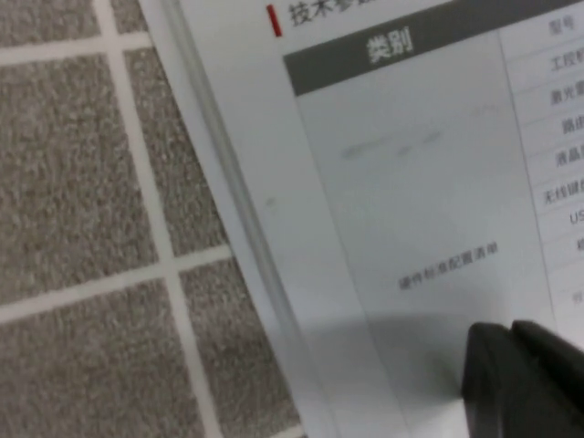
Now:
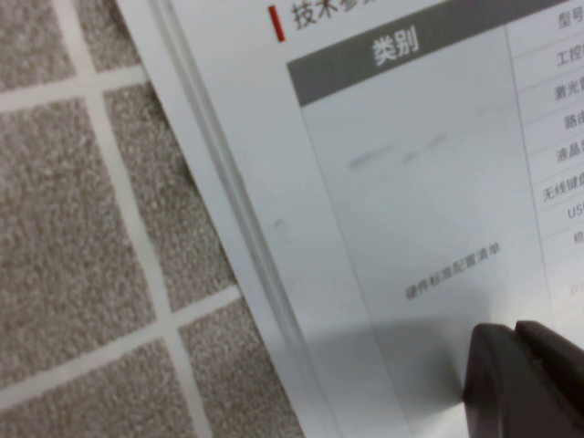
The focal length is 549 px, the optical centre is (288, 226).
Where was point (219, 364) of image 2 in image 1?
[216, 310]
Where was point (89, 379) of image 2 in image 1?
[94, 303]
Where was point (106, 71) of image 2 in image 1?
[127, 33]
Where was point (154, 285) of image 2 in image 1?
[158, 227]
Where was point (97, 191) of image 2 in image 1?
[113, 137]
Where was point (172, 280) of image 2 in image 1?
[175, 227]
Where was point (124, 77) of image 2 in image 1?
[144, 39]
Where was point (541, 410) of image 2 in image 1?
on the gripper
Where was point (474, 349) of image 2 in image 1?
on the gripper
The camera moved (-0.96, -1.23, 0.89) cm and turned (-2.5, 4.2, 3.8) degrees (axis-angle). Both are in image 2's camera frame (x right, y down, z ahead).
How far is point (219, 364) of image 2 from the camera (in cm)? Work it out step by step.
Match in image 1: (216, 310)
Lens distortion: small
Without the rotation = (216, 310) rotated by (2.5, -4.2, -3.8) degrees = (180, 292)
Shift in y = 292 − 364 = -72 px
Pixels from centre = 292 − 226 = 66 px
Depth = (focal length × move down − pixels from centre × move ahead) ÷ shift = (549 × (-1.23) − 66 × 0.89) ÷ (-72) = (-675.27 − 58.74) ÷ (-72) = -734.01 ÷ (-72) = 10.2 cm
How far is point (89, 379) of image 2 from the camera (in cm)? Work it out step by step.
Match in image 1: (94, 303)
Lens distortion: small
Without the rotation = (94, 303) rotated by (2.5, -4.2, -3.8) degrees = (54, 295)
Shift in y = 295 − 379 = -84 px
Pixels from centre = 295 − 226 = 69 px
Depth = (focal length × move down − pixels from centre × move ahead) ÷ shift = (549 × (-1.23) − 69 × 0.89) ÷ (-84) = (-675.27 − 61.41) ÷ (-84) = -736.68 ÷ (-84) = 8.8 cm
